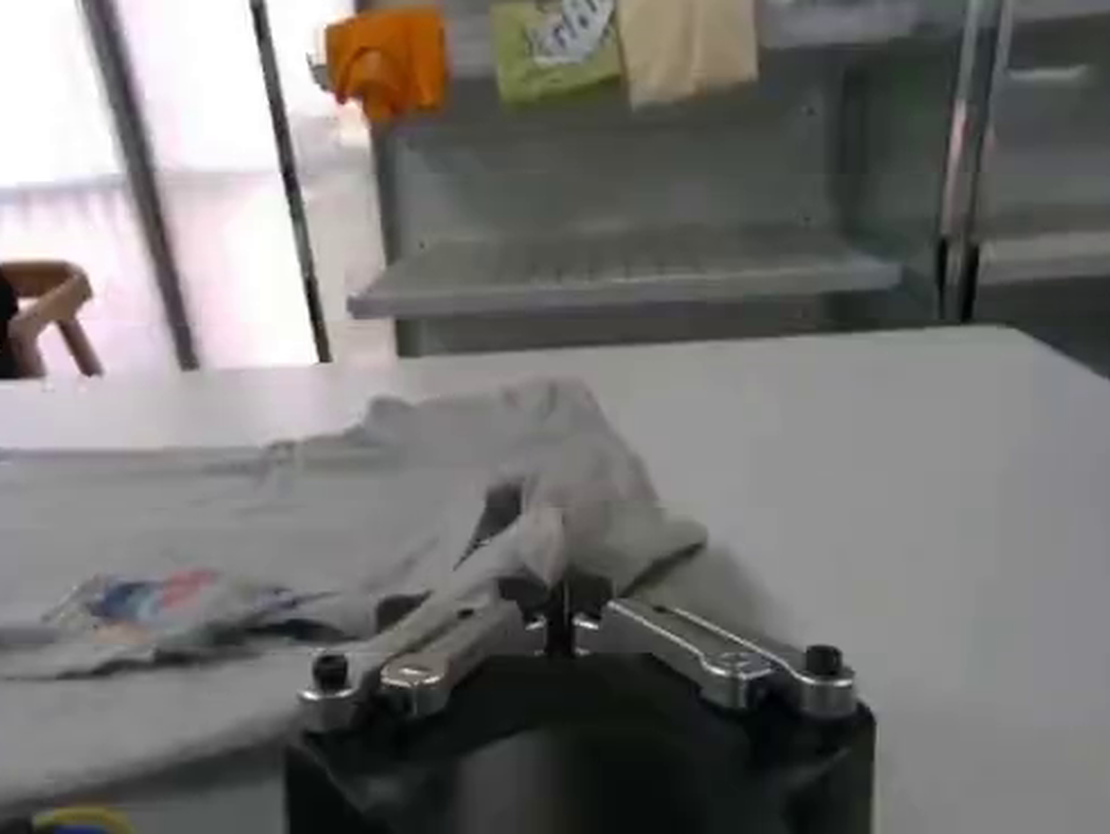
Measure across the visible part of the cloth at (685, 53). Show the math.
Real size ≈ 19.2 cm
Edges: (624, 53), (757, 53)
Size in pixels = 757 − 624 = 133 px
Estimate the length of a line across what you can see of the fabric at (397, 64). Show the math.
Real size ≈ 18.3 cm
Edges: (328, 72), (445, 59)
Size in pixels = √((445 − 328)² + (72 − 59)²) = 118 px
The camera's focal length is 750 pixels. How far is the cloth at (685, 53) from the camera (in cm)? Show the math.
Distance from the camera = focal length × real size / size in pixels = 750 × 19.2 / 133 = 108.3 cm
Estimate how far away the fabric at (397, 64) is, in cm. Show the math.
Distance from the camera = focal length × real size / size in pixels = 750 × 18.3 / 118 = 116.3 cm
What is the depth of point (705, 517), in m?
0.424
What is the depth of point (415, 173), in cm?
155.8
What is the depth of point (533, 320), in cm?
160.2
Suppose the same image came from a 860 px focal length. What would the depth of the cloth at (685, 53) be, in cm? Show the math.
Distance from the camera = focal length × real size / size in pixels = 860 × 19.2 / 133 = 124.2 cm
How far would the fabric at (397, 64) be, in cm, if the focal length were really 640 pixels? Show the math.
Distance from the camera = focal length × real size / size in pixels = 640 × 18.3 / 118 = 99.3 cm
